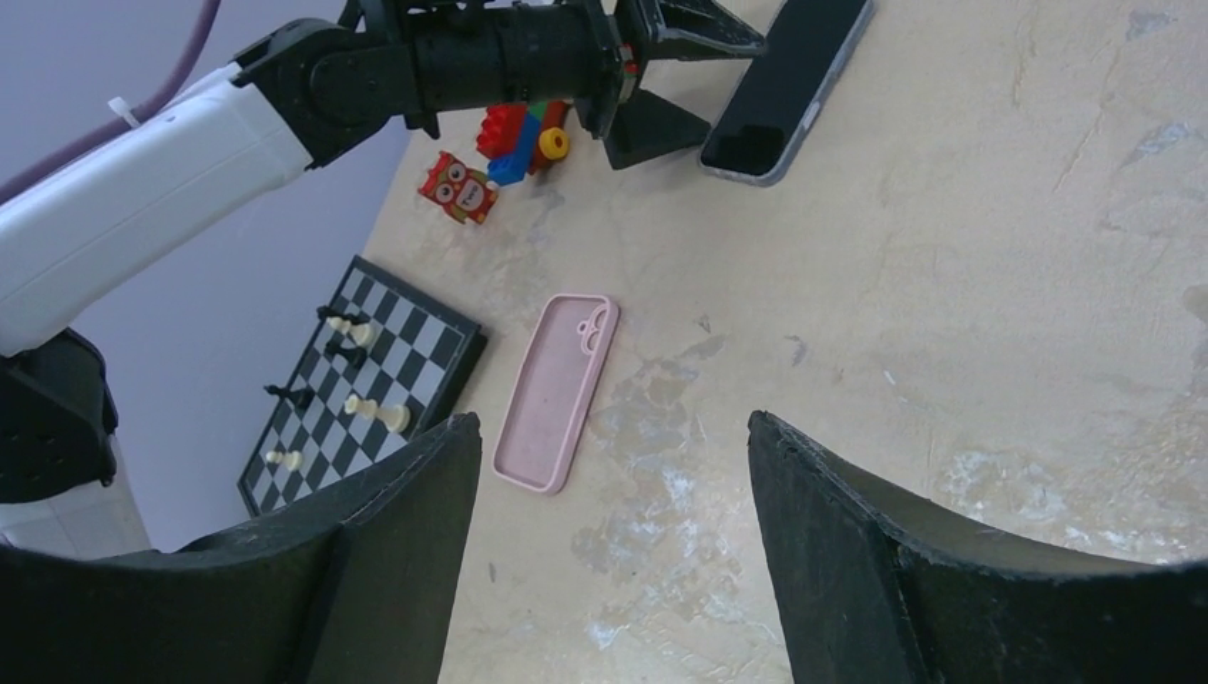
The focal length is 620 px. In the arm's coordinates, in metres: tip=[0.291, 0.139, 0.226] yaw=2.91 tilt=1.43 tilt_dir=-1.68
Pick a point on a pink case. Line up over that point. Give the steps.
Pink case: pixel (576, 327)
Where the gripper would land: (889, 597)
Offset right in the image ≈ -0.183 m
Offset up in the image ≈ 0.219 m
Image right, in the arm's axes = (cos(yaw), sin(yaw)) = (cos(2.91), sin(2.91)) = (-0.973, 0.230)
Image up, in the arm's axes = (-sin(yaw), cos(yaw)) = (-0.230, -0.973)
Move = offset right × image right + offset up × image up = -0.183 × (-0.973, 0.230) + 0.219 × (-0.230, -0.973) = (0.128, -0.255) m
Target = tip + move = (0.291, 0.139) + (0.128, -0.255) = (0.419, -0.116) m
Length of the move = √(0.128² + (-0.255)²) = 0.285 m
Already lined up (within 0.02 m)? 0.285 ≥ 0.02, so no
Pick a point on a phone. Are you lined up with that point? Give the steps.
Phone: pixel (752, 143)
Where the gripper would land: (889, 597)
Offset right in the image ≈ -0.014 m
Offset up in the image ≈ 0.295 m
Image right, in the arm's axes = (cos(yaw), sin(yaw)) = (cos(2.91), sin(2.91)) = (-0.973, 0.230)
Image up, in the arm's axes = (-sin(yaw), cos(yaw)) = (-0.230, -0.973)
Move = offset right × image right + offset up × image up = -0.014 × (-0.973, 0.230) + 0.295 × (-0.230, -0.973) = (-0.054, -0.290) m
Target = tip + move = (0.291, 0.139) + (-0.054, -0.290) = (0.237, -0.151) m
Length of the move = √((-0.054)² + (-0.290)²) = 0.295 m
Lined up (within 0.02 m)? 0.295 ≥ 0.02, so no
